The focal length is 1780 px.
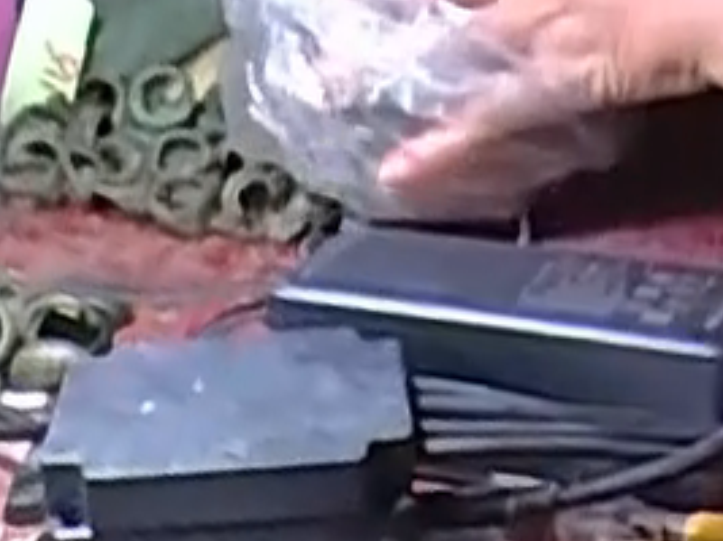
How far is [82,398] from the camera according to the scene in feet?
1.315

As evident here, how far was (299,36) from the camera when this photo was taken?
1.961 feet

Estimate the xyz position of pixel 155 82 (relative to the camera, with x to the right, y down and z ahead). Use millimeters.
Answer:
(-82, -75, 719)

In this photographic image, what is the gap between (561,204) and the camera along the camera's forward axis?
63.9 cm

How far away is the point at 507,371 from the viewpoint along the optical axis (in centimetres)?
42.3

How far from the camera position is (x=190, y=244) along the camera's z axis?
0.651 meters

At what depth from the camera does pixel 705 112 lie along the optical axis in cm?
58.9

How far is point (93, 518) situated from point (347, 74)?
0.253m

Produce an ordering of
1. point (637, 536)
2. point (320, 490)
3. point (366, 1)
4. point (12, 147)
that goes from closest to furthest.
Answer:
point (320, 490) < point (637, 536) < point (366, 1) < point (12, 147)

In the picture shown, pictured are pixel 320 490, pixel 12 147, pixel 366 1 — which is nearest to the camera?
pixel 320 490

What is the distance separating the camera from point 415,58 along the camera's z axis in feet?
1.898

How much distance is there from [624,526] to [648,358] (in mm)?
40

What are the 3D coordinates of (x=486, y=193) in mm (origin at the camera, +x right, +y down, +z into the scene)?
(43, -27, 616)

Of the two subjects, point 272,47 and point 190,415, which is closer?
point 190,415

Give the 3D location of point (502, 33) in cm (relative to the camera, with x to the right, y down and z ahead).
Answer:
(4.6, -7.7, 58.5)

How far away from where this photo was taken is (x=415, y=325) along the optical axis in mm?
448

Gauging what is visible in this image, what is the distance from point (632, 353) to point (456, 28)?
19.0 centimetres

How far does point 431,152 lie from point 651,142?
7.7cm

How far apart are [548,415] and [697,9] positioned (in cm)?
29.2

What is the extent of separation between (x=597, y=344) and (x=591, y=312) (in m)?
0.012

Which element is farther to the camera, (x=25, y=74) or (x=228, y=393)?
(x=25, y=74)

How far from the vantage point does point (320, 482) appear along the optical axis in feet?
1.211

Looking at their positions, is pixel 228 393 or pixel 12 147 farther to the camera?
pixel 12 147
